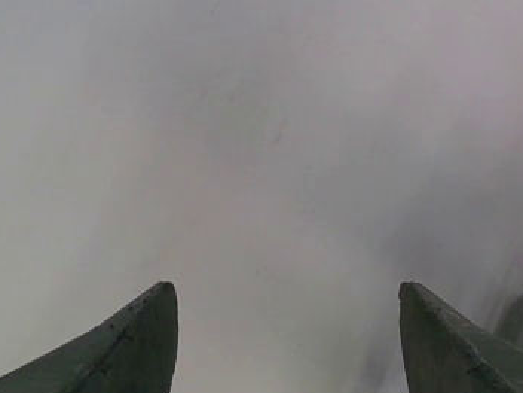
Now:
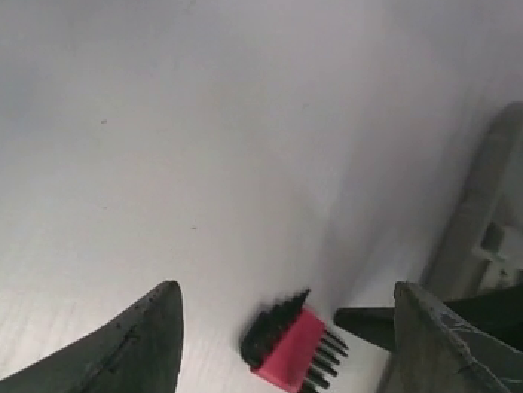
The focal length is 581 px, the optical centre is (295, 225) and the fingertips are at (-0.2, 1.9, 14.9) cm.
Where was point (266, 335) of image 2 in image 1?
out of view
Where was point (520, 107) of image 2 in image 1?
out of view
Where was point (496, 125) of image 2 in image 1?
[512, 309]
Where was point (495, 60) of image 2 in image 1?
[509, 264]
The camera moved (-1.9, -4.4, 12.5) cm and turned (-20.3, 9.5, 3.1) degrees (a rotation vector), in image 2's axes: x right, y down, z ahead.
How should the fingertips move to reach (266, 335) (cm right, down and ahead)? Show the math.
Match in image 1: out of view, so can't triangulate
Estimated depth ≈ 24.6 cm
Right of the camera = (x - centre x) * depth / focal length = (266 - 295) * 24.6 / 581 = -1.2 cm
Down from the camera = (y - centre y) * depth / focal length = (335 - 225) * 24.6 / 581 = 4.7 cm
Offset = (right, down, depth) - fingertips = (-1.2, 4.7, 24.6) - (-0.2, 1.9, 14.9) = (-1.0, 2.8, 9.7) cm
Between the fingers? no
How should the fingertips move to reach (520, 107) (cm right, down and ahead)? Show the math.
Match in image 1: out of view, so can't triangulate
Estimated depth ≈ 28.1 cm
Right of the camera = (x - centre x) * depth / focal length = (520 - 295) * 28.1 / 581 = 10.9 cm
Down from the camera = (y - centre y) * depth / focal length = (107 - 225) * 28.1 / 581 = -5.7 cm
Offset = (right, down, depth) - fingertips = (10.9, -5.7, 28.1) - (-0.2, 1.9, 14.9) = (11.1, -7.6, 13.2) cm
Between the fingers? no
